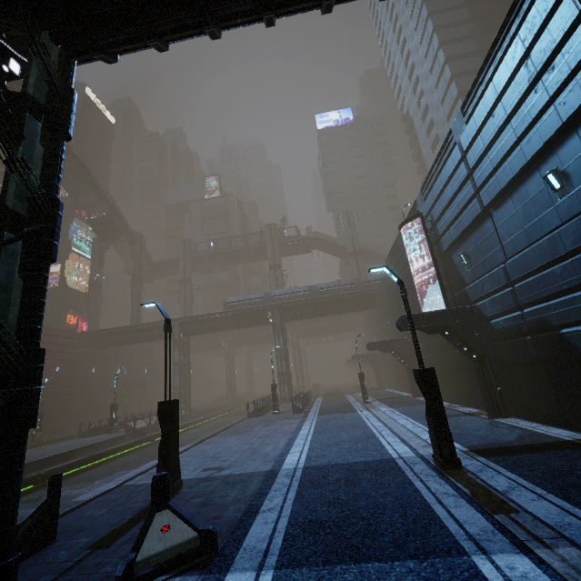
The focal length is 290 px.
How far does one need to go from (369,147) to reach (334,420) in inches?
2838

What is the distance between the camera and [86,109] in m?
62.0

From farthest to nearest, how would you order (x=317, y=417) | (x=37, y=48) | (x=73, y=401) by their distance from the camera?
1. (x=73, y=401)
2. (x=317, y=417)
3. (x=37, y=48)

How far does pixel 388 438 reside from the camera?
1139cm

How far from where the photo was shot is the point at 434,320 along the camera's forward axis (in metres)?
13.7

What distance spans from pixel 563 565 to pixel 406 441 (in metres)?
7.23

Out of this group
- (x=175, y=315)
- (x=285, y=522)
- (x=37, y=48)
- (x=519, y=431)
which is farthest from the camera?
(x=175, y=315)

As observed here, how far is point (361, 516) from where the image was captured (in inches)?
219

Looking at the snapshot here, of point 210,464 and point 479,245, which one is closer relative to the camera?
point 210,464

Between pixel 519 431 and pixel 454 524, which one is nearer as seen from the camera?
pixel 454 524

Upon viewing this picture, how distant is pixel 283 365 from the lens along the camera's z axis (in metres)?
38.6

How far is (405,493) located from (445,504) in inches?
35.7

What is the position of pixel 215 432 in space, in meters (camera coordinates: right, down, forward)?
(-5.56, 10.45, 21.48)

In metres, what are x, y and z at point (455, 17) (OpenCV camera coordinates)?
(22.86, -37.69, 40.08)

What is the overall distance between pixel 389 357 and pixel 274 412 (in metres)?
16.2

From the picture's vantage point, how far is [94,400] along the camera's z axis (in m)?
39.7

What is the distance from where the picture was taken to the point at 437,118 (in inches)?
1682

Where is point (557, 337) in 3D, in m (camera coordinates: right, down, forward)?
(8.41, 1.48, 9.14)

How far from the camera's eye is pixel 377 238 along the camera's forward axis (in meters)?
65.6

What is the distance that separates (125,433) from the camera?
25.0 metres

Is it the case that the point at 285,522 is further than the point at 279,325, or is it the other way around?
the point at 279,325

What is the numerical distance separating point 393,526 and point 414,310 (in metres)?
20.0

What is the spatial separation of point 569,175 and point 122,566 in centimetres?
1313
